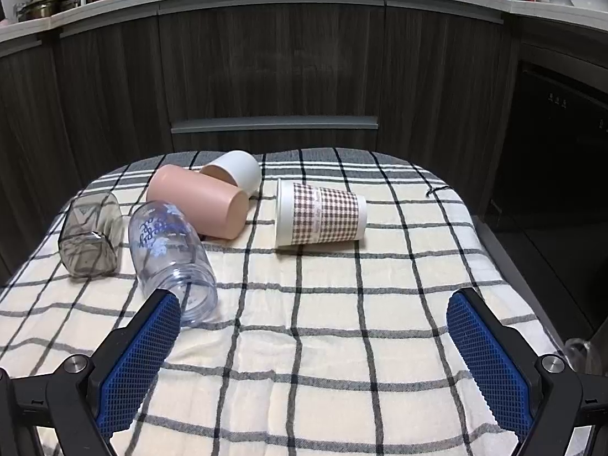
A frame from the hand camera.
Input: Is the pink cup at (x=197, y=208) closer to the left or right edge of the photo?
A) left B) right
Output: A
Input: Bucketing x into two bins where bin 0 is the right half, which does the pink cup at (x=197, y=208) fall in, column 0 or column 1?
A) column 0 B) column 1
Output: B
